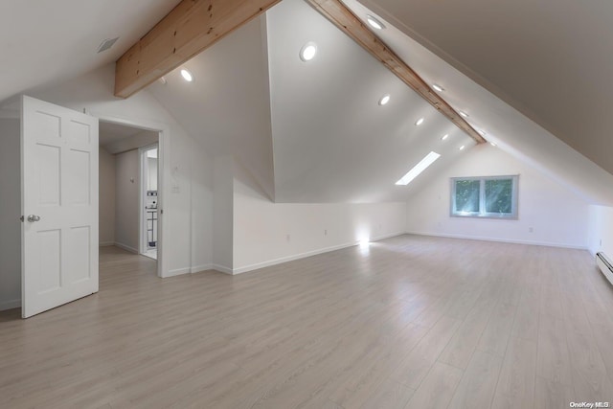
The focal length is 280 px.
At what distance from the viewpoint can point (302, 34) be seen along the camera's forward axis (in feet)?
7.48

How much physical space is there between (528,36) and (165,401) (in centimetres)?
245

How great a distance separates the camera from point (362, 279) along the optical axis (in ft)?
12.6

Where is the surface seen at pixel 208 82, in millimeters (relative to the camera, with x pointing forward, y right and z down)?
(2912, -1018, -1261)

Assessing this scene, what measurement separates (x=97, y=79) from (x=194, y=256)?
2.47m

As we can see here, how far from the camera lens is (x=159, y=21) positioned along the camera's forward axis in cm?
235

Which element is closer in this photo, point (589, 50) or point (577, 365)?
point (589, 50)

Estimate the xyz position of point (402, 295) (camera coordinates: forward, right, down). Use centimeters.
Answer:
(320, 110, 104)

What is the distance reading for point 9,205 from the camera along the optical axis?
279cm

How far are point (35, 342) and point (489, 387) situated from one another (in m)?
3.17

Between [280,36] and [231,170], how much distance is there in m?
2.13

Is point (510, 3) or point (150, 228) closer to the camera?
point (510, 3)

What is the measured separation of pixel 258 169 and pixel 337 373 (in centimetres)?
273

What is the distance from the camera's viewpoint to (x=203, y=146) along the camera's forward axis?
4105 millimetres

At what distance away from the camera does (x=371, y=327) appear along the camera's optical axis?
2.42 meters

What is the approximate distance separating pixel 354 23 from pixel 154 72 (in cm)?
181

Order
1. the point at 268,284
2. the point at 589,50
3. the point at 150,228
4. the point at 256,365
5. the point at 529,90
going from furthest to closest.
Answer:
the point at 150,228
the point at 268,284
the point at 256,365
the point at 529,90
the point at 589,50

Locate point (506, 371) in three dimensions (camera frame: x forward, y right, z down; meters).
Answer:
(1.81, 1.29, 1.08)

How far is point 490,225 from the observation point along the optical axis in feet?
23.7

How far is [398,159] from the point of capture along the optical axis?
5512mm

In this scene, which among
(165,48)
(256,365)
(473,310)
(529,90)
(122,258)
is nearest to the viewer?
(529,90)

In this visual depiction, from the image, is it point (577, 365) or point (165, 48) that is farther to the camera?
point (165, 48)

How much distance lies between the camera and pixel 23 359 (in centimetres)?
191
